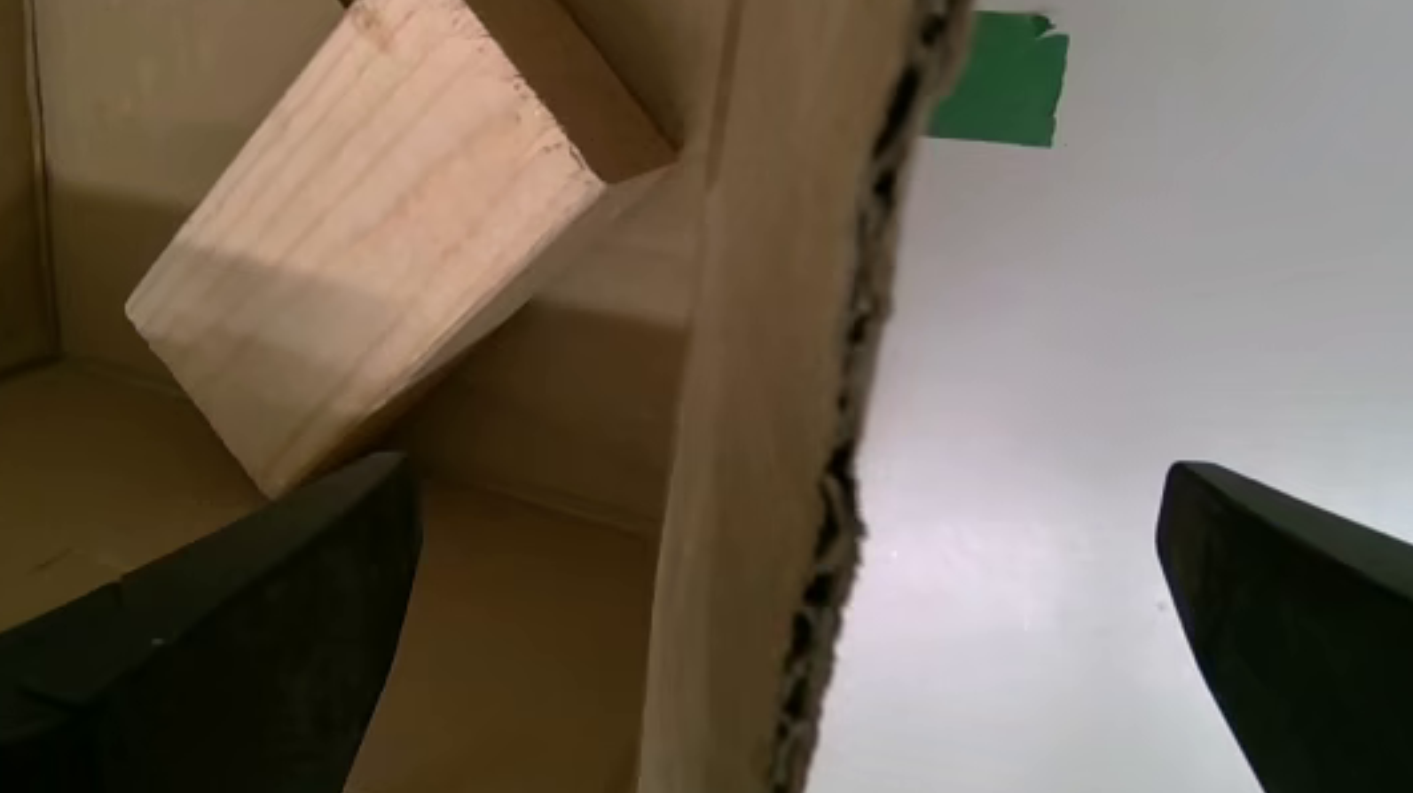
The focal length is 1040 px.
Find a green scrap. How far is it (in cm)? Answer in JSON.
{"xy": [1007, 94], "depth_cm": 21.1}
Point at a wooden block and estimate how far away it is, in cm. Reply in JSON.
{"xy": [456, 137], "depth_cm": 20.3}
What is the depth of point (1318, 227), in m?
0.199
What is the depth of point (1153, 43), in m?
0.199
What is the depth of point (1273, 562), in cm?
8.8
